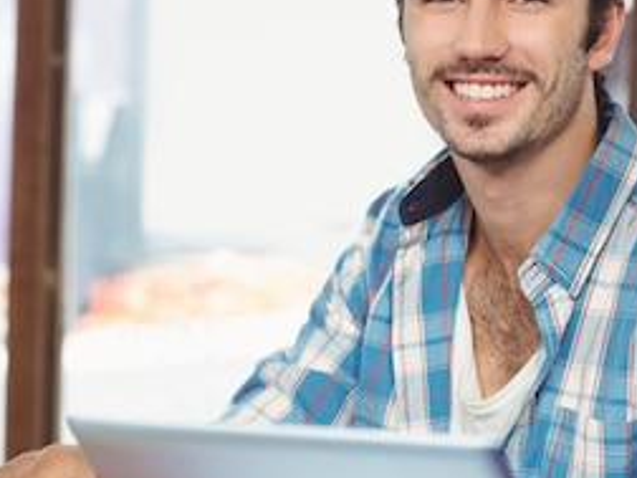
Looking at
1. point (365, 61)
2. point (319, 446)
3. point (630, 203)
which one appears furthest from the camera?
point (365, 61)

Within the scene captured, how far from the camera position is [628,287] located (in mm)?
1847

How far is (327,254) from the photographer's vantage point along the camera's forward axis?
388 cm

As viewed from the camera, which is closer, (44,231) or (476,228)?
(476,228)

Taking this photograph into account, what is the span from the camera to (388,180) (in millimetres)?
3806

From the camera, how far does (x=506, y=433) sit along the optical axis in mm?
1891

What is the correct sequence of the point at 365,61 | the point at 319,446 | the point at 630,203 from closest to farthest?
the point at 319,446, the point at 630,203, the point at 365,61

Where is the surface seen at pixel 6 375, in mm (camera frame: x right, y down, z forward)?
(-608, 267, 3892)

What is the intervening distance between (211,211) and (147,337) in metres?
0.29

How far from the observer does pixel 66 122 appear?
3.90m

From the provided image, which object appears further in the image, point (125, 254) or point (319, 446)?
point (125, 254)

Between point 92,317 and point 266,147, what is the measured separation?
1.61 ft

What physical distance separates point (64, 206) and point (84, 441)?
2.79 m

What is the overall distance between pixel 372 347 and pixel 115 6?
77.4 inches

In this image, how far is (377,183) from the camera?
3.81 metres

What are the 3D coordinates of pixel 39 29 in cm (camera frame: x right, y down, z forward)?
(-54, -40, 387)

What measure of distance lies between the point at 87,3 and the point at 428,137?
2.36 ft

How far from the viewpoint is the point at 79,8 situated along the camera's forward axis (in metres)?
3.90

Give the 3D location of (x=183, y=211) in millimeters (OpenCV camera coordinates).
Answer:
(-265, -54, 3913)

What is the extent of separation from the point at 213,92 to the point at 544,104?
1856mm

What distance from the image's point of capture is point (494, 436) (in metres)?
1.90

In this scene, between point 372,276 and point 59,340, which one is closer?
point 372,276

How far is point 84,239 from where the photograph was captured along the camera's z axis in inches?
155
